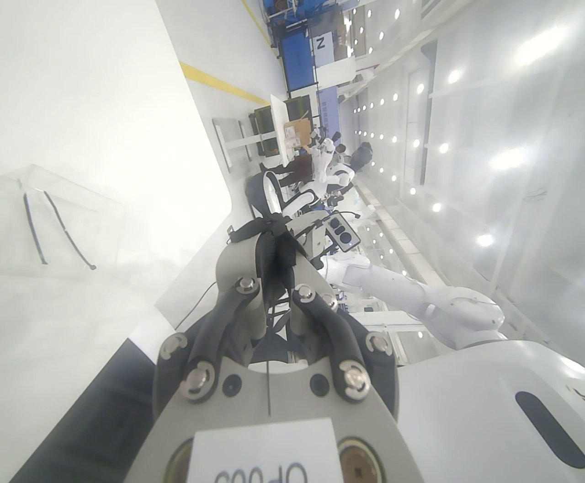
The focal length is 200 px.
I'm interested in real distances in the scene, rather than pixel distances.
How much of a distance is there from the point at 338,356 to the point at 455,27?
21.202ft

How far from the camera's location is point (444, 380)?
0.32m

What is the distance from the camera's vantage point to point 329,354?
0.232ft

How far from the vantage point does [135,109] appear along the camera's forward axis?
35.6cm

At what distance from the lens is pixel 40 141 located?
229mm

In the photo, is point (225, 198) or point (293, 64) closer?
point (225, 198)

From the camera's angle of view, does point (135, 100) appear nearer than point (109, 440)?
Yes

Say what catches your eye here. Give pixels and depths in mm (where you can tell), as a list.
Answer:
- thin black strap (268, 389): 60 mm
- clear tray (104, 238)

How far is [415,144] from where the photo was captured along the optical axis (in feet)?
17.41

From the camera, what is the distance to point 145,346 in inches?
25.85

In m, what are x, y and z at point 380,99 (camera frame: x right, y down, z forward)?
(2.923, -4.107, 5.993)

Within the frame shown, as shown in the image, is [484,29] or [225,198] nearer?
[225,198]

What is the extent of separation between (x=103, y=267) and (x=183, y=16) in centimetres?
243.7

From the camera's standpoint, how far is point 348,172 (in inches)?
86.29

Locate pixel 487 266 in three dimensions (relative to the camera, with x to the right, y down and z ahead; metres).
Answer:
(3.974, 0.519, 3.926)

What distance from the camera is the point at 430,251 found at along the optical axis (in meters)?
5.19

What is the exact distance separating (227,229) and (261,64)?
11.950 ft

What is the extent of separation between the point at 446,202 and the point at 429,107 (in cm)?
224.4
